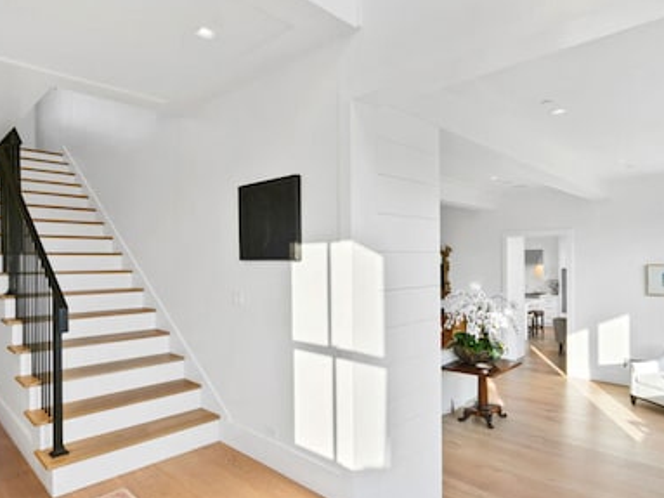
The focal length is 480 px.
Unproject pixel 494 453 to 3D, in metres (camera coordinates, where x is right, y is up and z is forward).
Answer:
(1.54, -1.95, 4.68)

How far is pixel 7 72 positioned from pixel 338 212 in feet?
7.94

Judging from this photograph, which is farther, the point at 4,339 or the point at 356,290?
the point at 4,339

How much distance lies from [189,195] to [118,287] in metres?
1.53

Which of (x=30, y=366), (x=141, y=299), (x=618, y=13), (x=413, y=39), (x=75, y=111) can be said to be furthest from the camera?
(x=75, y=111)

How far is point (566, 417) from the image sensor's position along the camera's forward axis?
5.85 metres

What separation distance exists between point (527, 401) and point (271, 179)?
509 centimetres

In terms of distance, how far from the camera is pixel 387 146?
116 inches

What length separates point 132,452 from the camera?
3082 millimetres

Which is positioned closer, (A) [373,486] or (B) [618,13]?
(B) [618,13]

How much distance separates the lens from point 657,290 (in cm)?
699

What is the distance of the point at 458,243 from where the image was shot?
9.13m

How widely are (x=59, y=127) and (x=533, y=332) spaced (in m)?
10.9

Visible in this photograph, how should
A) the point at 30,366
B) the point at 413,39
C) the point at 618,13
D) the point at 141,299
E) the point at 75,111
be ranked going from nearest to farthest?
the point at 618,13, the point at 413,39, the point at 30,366, the point at 141,299, the point at 75,111

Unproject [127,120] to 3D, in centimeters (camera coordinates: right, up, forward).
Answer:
(-217, 135, 488)

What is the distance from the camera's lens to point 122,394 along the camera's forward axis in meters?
3.61

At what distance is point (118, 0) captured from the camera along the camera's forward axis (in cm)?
224

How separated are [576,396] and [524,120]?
4.28m

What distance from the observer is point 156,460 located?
3.21m

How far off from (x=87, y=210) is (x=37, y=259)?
244 cm

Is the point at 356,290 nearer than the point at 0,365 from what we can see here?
Yes

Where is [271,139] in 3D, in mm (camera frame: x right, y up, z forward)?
(-416, 735, 3160)

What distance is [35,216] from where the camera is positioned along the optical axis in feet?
16.8
